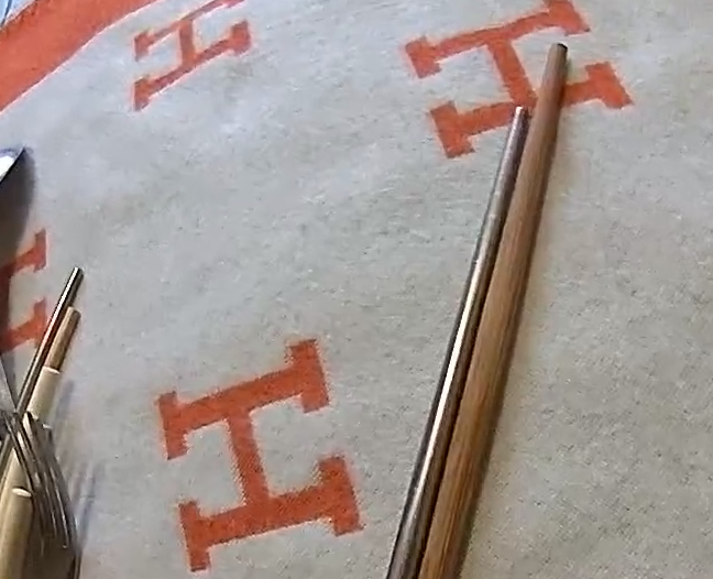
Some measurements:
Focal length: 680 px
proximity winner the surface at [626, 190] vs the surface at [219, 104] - The surface at [626, 190].
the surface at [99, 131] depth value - 22.2 cm.
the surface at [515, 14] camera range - 16.9 cm.
